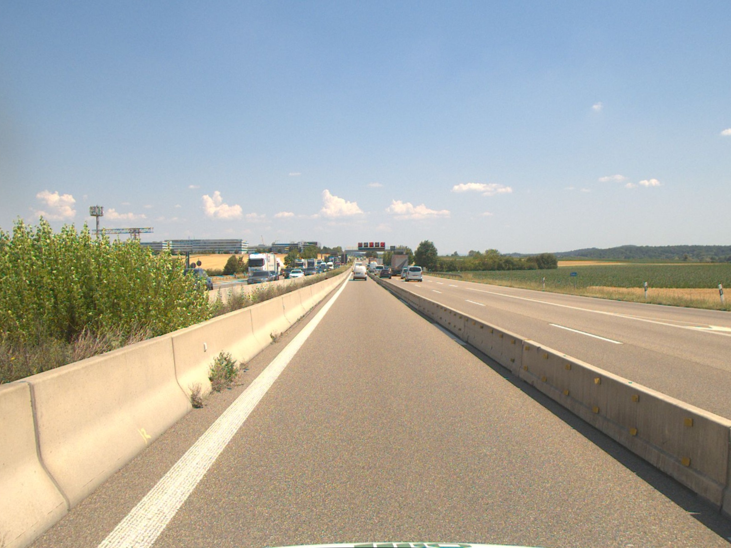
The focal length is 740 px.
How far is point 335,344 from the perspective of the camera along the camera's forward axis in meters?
15.6

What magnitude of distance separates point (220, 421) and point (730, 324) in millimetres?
20212

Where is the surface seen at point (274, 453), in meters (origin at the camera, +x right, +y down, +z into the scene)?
(-0.76, 1.44, 6.21)

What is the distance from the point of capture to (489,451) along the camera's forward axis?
21.0ft

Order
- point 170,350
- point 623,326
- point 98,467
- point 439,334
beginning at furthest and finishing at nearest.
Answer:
point 623,326 > point 439,334 > point 170,350 > point 98,467

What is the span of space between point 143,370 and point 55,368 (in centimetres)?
106

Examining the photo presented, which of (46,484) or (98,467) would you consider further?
(98,467)

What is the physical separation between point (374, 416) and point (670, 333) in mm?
14727

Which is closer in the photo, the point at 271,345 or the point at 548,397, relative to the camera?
the point at 548,397

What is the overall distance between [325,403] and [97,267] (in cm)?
317

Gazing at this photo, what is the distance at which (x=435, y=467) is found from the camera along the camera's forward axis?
233 inches

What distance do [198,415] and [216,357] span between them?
2148 mm

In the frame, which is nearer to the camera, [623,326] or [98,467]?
[98,467]

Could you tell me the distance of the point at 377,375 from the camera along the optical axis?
36.1 ft

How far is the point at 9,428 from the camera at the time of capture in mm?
4296

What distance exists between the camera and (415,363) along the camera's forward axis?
12.5 meters

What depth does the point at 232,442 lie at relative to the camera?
6663mm

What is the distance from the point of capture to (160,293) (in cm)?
937

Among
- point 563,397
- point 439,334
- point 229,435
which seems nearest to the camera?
point 229,435

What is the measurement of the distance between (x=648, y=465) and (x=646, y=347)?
32.6 feet

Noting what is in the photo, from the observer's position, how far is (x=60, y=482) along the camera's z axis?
15.6 feet

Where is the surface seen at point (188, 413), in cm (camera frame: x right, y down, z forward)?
(-186, 139, 780)

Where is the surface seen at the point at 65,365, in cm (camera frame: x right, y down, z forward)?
(-244, 71, 602)
